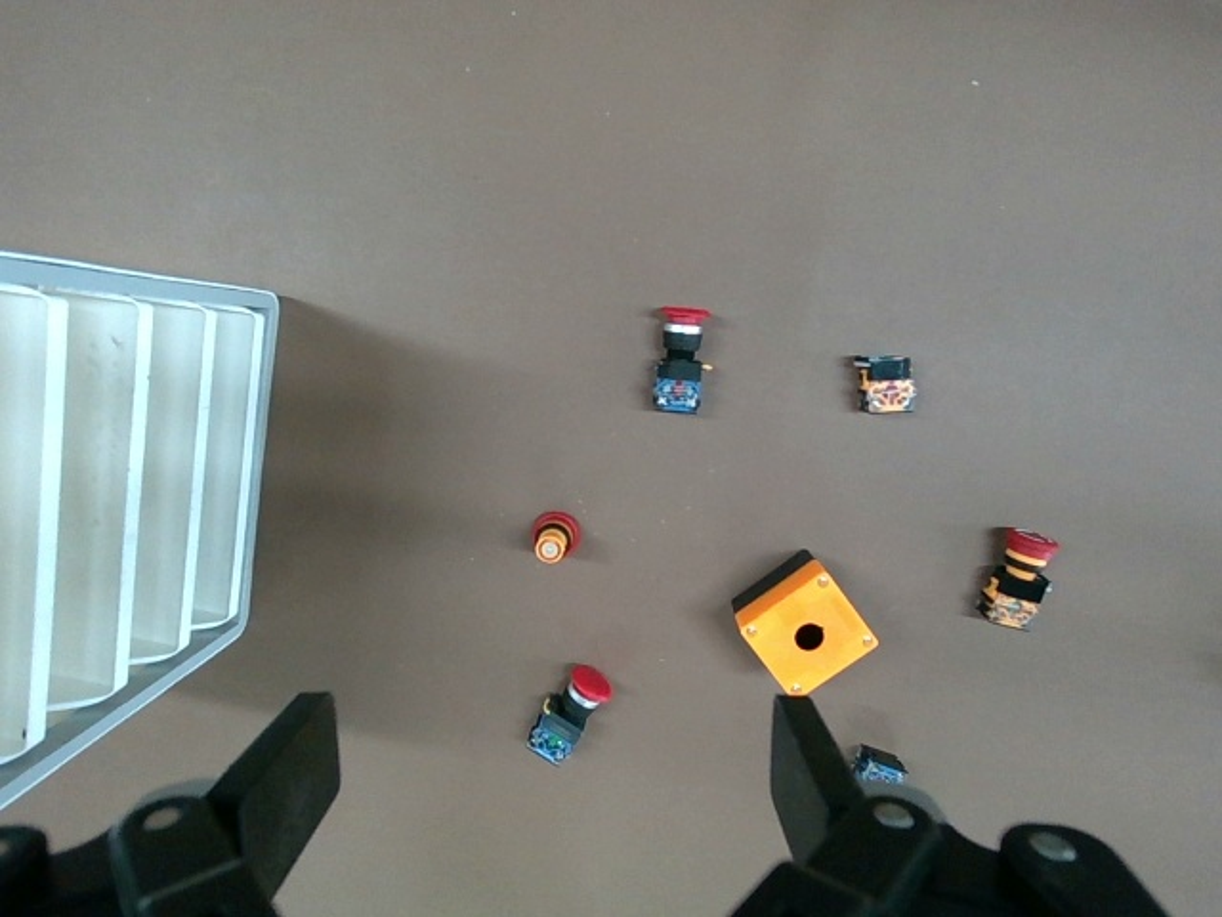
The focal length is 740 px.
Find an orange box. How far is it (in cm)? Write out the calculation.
Location: (804, 629)
Opposite edges: (765, 575), (835, 673)
Apparent size = √((835 − 765)² + (673 − 575)²) = 120 px
Physical size ≈ 9.1 cm
Distance = focal length × physical size / apparent size = 740 × 9.1 / 120 = 56.1 cm
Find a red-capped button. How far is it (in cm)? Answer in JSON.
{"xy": [592, 682], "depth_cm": 60.2}
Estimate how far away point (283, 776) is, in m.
0.126
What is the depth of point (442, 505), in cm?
60.4
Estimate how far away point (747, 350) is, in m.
0.576
